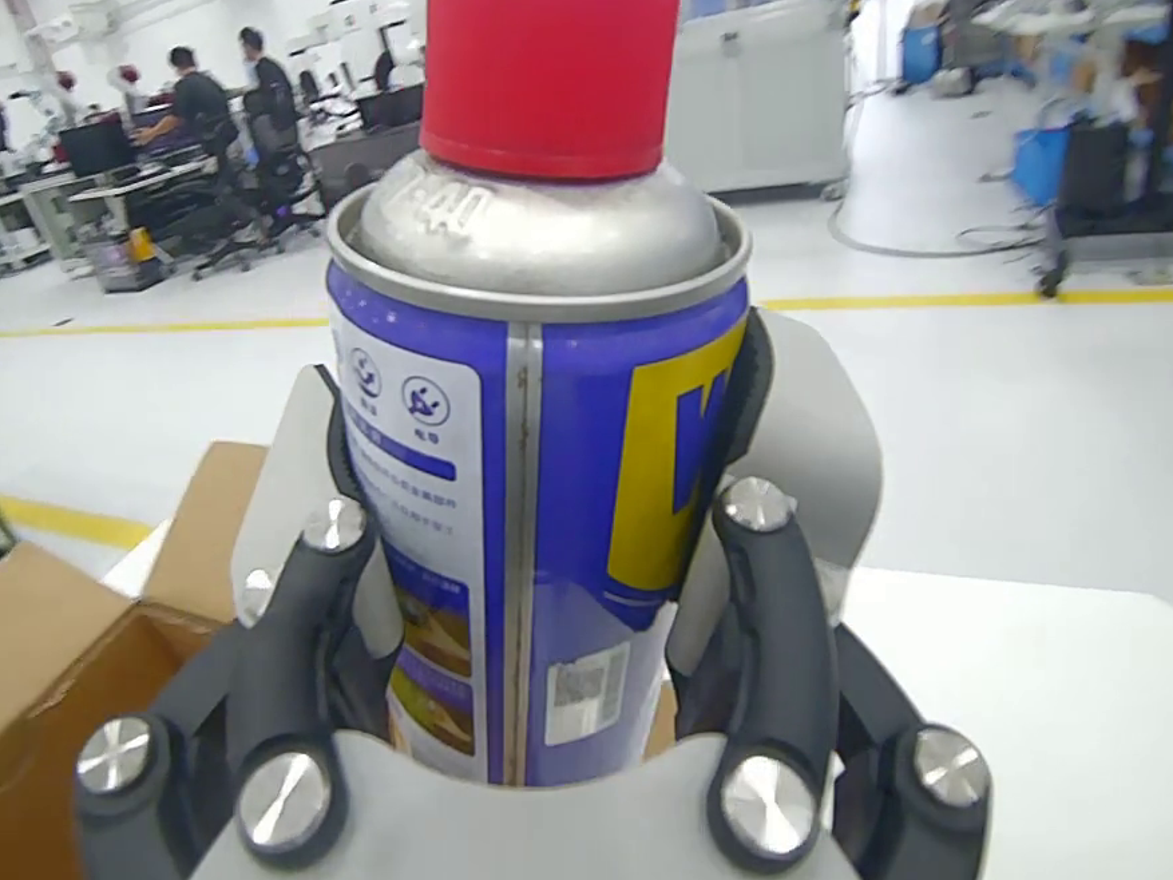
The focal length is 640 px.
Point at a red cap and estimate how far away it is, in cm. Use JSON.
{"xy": [549, 20], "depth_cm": 7.4}
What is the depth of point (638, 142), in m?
0.08
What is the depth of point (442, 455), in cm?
8.6
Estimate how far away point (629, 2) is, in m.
0.07
